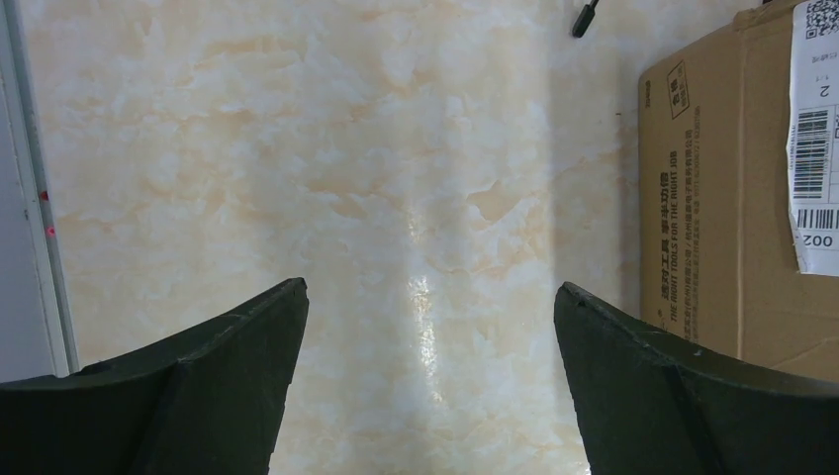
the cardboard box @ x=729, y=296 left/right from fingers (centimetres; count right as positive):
+16.9
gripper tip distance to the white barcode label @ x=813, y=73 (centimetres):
20.9
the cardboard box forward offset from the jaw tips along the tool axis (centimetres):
4.6
